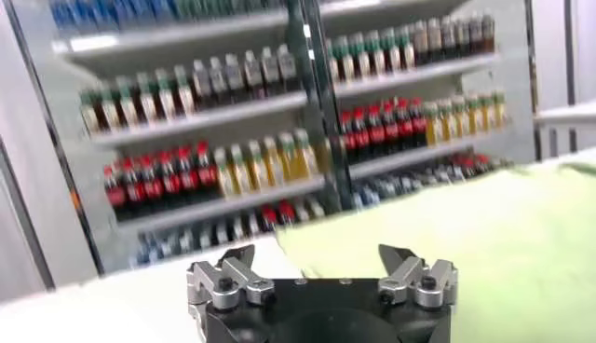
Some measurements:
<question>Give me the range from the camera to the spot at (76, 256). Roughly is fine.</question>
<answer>The depth is 1.55 meters.</answer>
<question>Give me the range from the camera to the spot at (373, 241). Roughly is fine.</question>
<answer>The depth is 0.39 meters.</answer>
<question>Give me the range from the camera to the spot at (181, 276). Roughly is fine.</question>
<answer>The depth is 0.38 meters.</answer>
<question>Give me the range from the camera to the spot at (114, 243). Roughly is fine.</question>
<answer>The depth is 1.25 meters.</answer>
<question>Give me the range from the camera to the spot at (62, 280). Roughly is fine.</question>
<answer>The depth is 1.53 meters.</answer>
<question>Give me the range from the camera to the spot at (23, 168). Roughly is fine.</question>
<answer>The depth is 1.54 meters.</answer>
